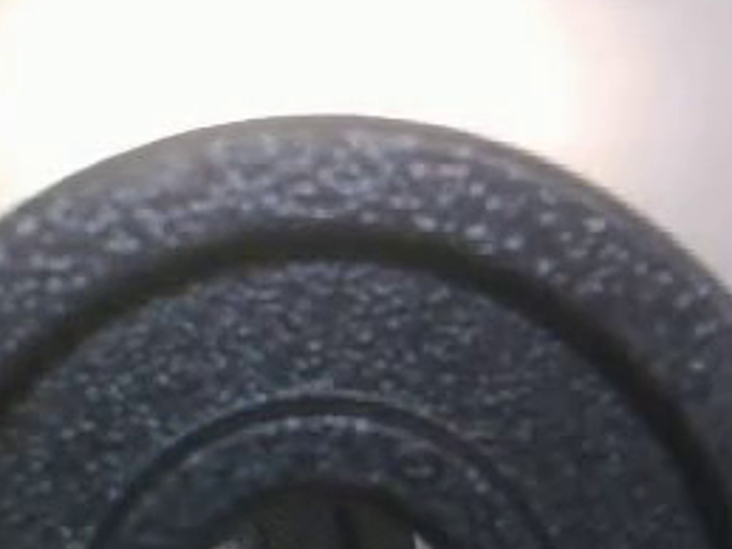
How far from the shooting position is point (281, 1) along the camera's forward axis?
0.364 m

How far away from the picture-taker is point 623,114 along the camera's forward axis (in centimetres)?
23.8

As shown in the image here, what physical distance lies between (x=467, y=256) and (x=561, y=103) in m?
0.158

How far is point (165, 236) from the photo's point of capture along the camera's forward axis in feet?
0.324

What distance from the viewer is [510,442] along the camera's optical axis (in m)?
0.101

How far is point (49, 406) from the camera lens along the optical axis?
3.85 inches

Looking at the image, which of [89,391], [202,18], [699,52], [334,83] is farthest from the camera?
[202,18]

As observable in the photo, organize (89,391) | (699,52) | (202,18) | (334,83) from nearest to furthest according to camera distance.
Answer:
(89,391)
(699,52)
(334,83)
(202,18)

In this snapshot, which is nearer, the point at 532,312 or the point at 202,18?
the point at 532,312

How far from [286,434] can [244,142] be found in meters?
0.021

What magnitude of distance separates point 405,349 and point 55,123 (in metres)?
0.482

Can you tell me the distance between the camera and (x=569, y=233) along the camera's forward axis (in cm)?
10.2

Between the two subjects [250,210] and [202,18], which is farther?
[202,18]

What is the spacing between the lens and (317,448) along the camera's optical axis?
0.099m

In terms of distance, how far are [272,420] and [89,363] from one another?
0.014 m

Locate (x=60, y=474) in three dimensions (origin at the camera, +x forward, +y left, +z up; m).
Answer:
(0.097, 0.022, -0.014)

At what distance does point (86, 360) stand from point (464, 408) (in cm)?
2.7

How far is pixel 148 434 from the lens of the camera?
0.323ft

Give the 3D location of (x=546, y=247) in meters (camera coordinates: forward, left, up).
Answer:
(0.101, -0.013, 0.002)

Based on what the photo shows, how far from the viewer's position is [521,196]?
0.101 meters

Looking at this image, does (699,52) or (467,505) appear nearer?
(467,505)

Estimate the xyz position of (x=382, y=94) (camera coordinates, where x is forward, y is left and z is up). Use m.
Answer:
(0.313, -0.004, 0.040)

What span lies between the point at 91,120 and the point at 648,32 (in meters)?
0.316
